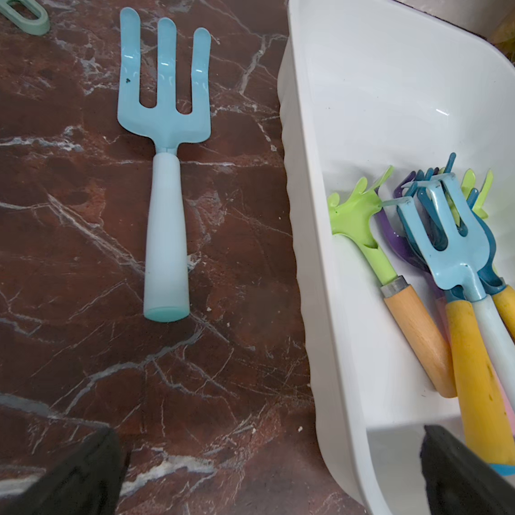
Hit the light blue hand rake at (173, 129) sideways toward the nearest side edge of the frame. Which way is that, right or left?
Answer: left
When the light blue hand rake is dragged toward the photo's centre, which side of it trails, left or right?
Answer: left
